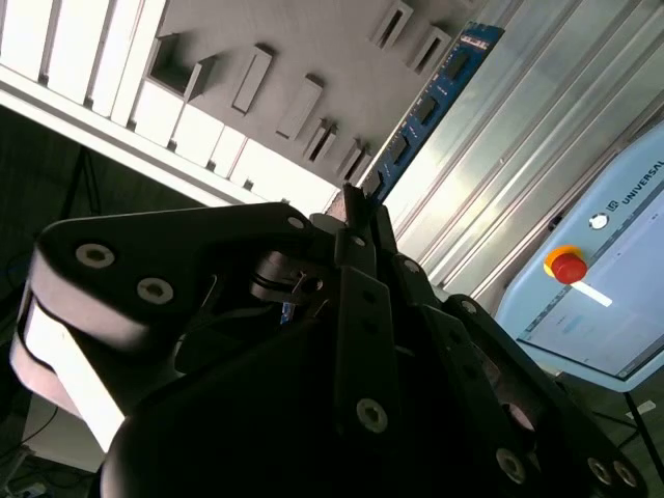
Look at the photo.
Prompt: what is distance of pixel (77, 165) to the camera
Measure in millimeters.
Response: 1125 mm

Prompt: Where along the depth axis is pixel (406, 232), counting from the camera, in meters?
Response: 0.430 m

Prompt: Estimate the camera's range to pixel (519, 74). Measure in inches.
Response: 13.7 in

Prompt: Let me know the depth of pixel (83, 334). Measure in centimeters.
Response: 7.0 cm

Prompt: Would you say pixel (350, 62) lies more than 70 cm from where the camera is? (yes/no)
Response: No

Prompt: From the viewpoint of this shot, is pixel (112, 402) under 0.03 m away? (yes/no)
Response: No

